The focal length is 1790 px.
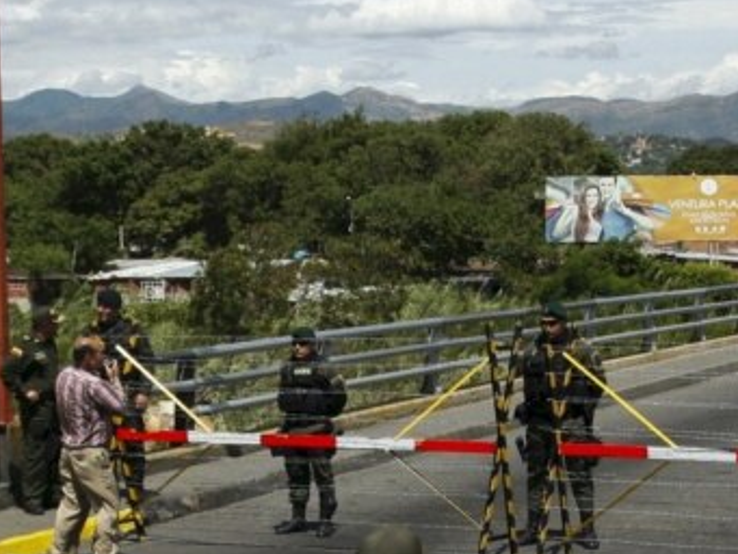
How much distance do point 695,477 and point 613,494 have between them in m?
1.33

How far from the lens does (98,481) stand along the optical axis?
478 inches

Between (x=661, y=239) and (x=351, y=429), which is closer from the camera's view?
(x=351, y=429)

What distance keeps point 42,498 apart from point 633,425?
8.78 m

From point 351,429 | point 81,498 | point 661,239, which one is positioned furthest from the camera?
point 661,239

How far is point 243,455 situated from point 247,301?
66.8 ft

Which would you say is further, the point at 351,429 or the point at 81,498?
the point at 351,429

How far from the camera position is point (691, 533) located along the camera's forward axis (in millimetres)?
14091

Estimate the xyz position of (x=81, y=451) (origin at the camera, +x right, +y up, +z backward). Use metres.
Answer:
(-1.97, -1.19, -12.11)

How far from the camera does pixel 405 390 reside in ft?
80.3

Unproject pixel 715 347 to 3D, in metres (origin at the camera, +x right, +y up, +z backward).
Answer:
(5.91, -1.22, -31.01)

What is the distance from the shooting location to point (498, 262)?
77.6 metres

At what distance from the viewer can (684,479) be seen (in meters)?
17.1

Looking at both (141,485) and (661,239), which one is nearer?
(141,485)

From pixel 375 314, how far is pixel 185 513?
872 inches

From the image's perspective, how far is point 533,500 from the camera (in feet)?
43.5

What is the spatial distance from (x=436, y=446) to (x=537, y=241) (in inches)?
2643

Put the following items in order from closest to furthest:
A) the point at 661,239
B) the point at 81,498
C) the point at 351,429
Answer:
the point at 81,498
the point at 351,429
the point at 661,239

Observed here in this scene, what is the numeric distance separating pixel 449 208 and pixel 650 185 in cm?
879

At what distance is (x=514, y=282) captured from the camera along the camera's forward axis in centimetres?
6733

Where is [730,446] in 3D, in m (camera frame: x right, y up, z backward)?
(3.81, -1.81, -19.08)

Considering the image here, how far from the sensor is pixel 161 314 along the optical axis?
43.3 m

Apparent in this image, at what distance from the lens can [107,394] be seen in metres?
12.2
